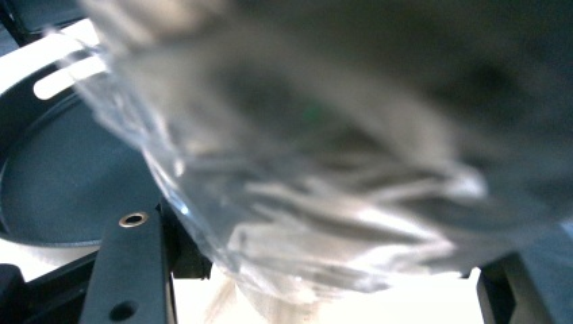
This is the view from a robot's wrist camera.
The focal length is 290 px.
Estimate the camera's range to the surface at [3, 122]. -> Approx. 26.5 cm
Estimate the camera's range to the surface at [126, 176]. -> Approx. 25.3 cm
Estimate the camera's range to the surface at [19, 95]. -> Approx. 27.7 cm
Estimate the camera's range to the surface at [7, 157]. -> Approx. 26.3 cm
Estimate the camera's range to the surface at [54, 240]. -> Approx. 21.4 cm
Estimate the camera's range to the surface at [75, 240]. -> Approx. 21.4 cm
